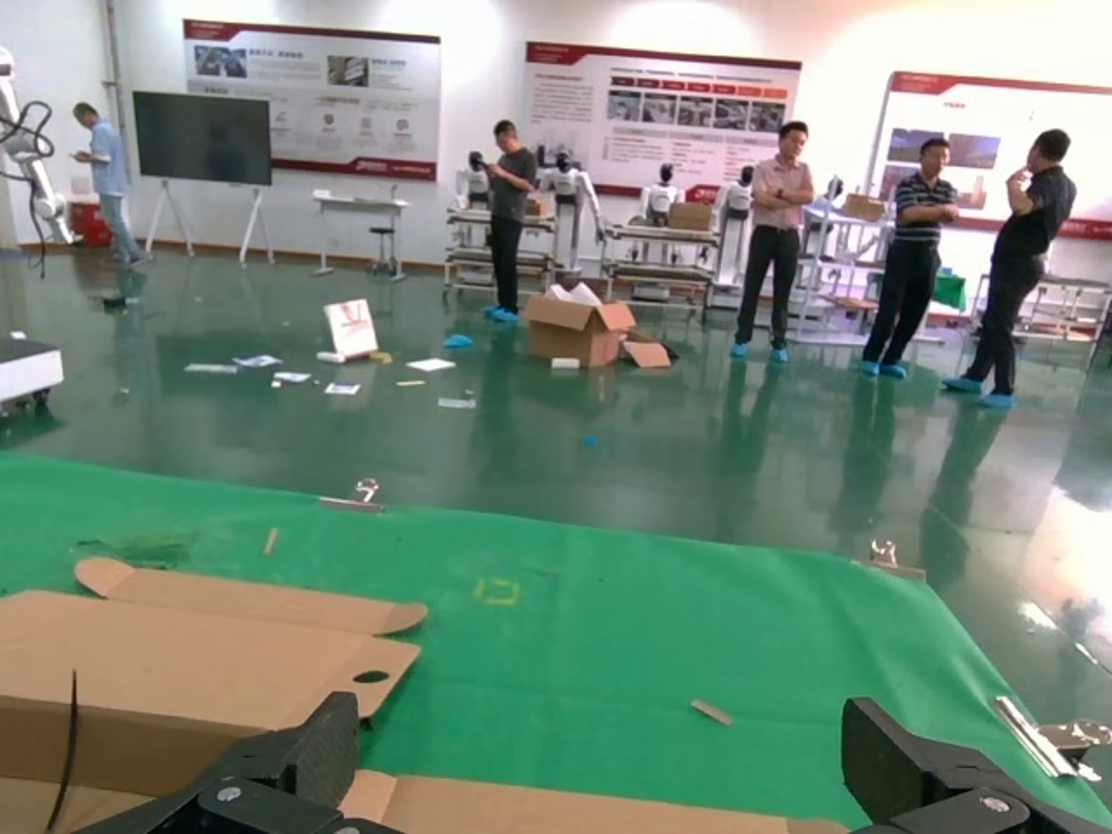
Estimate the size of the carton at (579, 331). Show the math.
Actual size ≈ 57.3 cm
Endpoints: (529, 326), (618, 336)
Size in pixels = √((618 − 529)² + (336 − 326)²) = 90 px
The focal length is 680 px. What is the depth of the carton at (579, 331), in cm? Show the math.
Distance = focal length × actual size ÷ size in pixels = 680 × 57.3 ÷ 90 = 432.9 cm
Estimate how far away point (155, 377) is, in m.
3.366
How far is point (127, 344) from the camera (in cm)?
381.8
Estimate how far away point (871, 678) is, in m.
0.555
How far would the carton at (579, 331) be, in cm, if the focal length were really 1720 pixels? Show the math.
Distance = focal length × actual size ÷ size in pixels = 1720 × 57.3 ÷ 90 = 1095.1 cm
